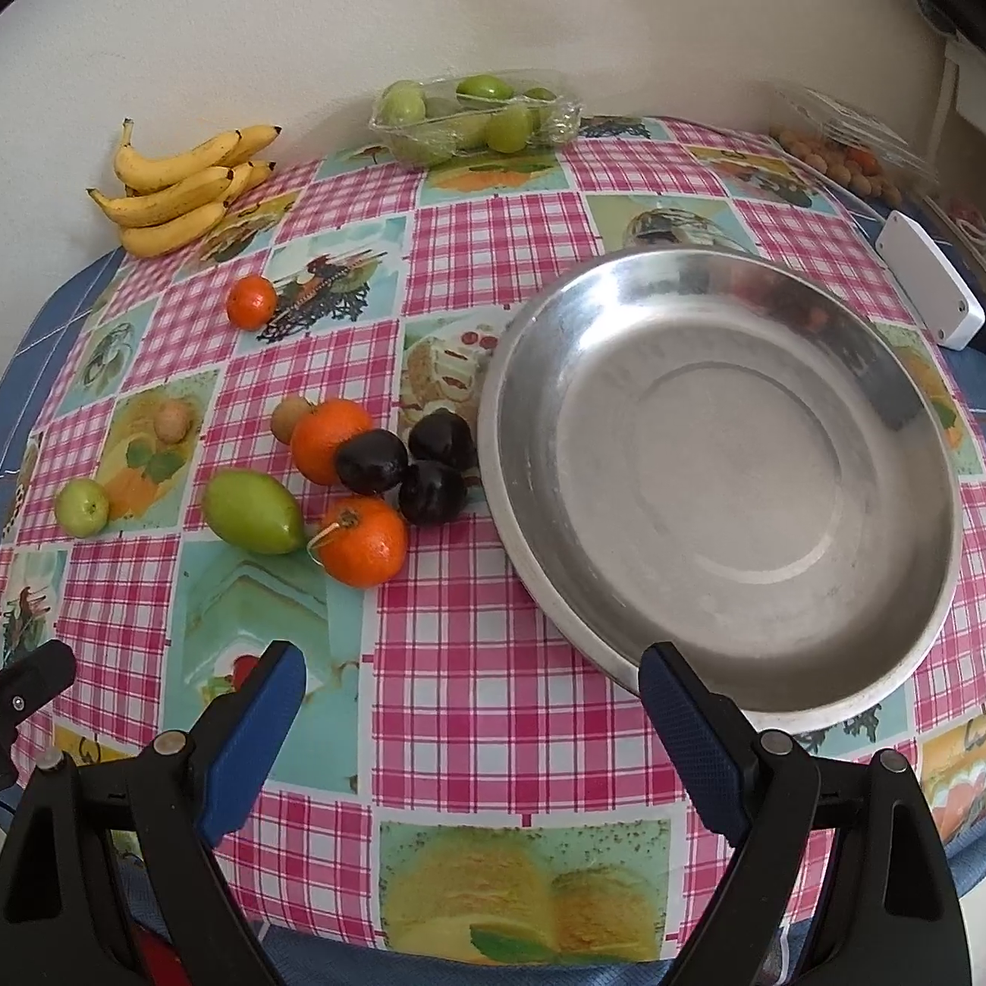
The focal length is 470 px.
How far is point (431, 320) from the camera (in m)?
0.25
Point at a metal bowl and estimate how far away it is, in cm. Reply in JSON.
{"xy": [713, 463], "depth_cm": 19.0}
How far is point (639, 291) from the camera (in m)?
0.21
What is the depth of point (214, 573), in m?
0.21
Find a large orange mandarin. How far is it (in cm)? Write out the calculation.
Pixel: (334, 422)
Endpoints: (302, 474), (351, 400)
Span in pixels = √((351 - 302)² + (474 - 400)²) = 89 px
Actual span ≈ 3.9 cm
Distance from the camera = focal length · actual span / span in pixels = 470 · 3.9 / 89 = 20.6 cm
